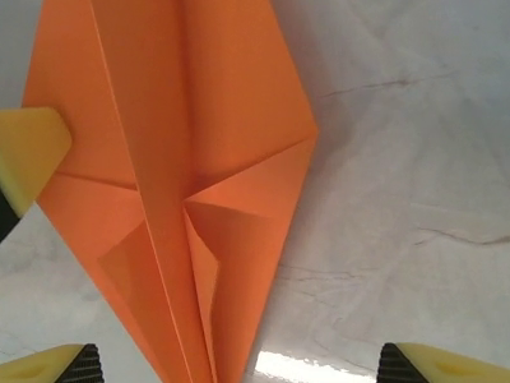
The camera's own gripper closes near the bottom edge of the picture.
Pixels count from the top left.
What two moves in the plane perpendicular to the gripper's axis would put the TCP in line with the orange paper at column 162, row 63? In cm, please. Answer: left 2.4 centimetres, up 3.5 centimetres
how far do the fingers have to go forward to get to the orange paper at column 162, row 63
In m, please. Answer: 0.095 metres
